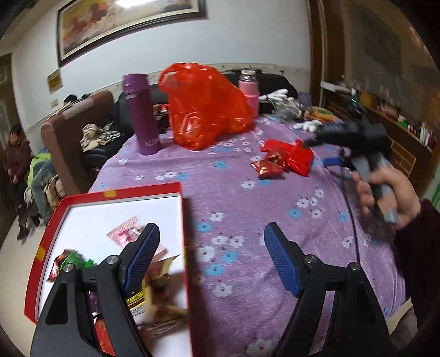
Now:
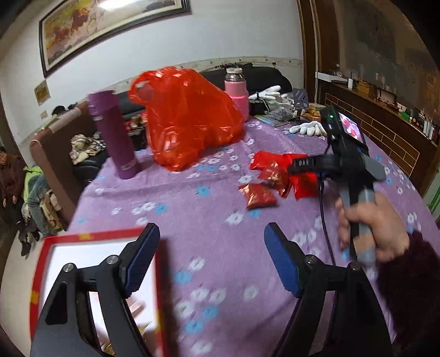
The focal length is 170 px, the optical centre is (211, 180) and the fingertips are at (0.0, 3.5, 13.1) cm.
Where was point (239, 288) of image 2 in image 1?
[255, 235]
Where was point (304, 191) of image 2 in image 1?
[305, 171]
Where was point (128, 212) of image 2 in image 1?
[151, 178]
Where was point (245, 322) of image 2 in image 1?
[262, 264]
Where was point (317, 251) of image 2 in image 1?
[318, 212]
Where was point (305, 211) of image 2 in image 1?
[306, 184]
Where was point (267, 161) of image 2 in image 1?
[275, 146]
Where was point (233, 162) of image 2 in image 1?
[245, 146]
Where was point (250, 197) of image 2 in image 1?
[260, 169]
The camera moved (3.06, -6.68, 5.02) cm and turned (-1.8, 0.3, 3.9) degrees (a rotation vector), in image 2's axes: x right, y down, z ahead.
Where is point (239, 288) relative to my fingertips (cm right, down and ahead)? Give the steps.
Same point in image 1: (255, 235)
Lens distortion: too large to triangulate
Estimated depth ≈ 17.6 cm
Right of the camera ≈ 3.4 cm
Down from the camera ≈ 13.4 cm
Offset = (right, down, depth) − fingertips = (3.4, 13.4, 17.6) − (0.0, 3.5, 13.1) = (3.4, 9.9, 4.5) cm
Would closing now pinch that exact spot? no
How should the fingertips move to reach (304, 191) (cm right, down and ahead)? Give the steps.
Same point in image 1: (305, 171)
Lens distortion: too large to triangulate
Estimated depth ≈ 27.2 cm
Right of the camera ≈ 16.7 cm
Down from the camera ≈ 2.0 cm
Offset = (right, down, depth) − fingertips = (16.7, 2.0, 27.2) − (0.0, 3.5, 13.1) = (16.7, -1.5, 14.1) cm
Would closing now pinch that exact spot? no
